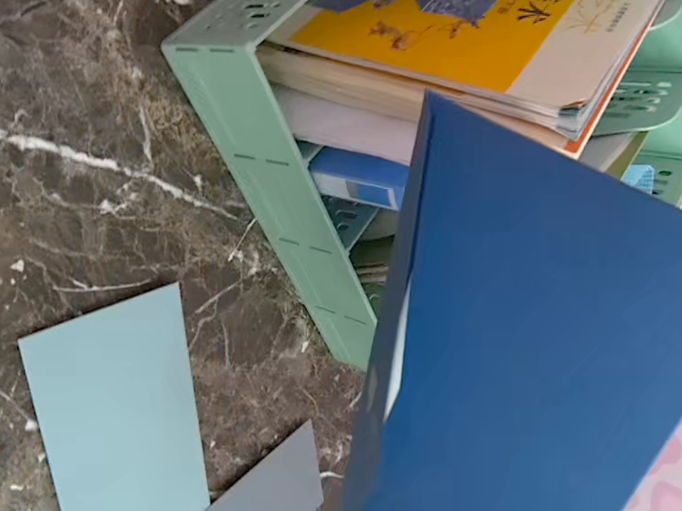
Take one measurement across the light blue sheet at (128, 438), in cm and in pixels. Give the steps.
Actual span ≈ 10.7 cm
Opposite edges: (48, 459), (197, 421)
Apparent span = √((197 − 48)² + (459 − 421)²) = 154 px
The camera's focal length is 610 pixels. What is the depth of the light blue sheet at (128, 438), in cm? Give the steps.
Depth = focal length × actual span / apparent span = 610 × 10.7 / 154 = 42.4 cm
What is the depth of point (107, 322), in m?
0.412
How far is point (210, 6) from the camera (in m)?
0.422
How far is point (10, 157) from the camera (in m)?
0.346
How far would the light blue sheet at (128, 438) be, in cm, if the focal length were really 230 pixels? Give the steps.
Depth = focal length × actual span / apparent span = 230 × 10.7 / 154 = 16.0 cm
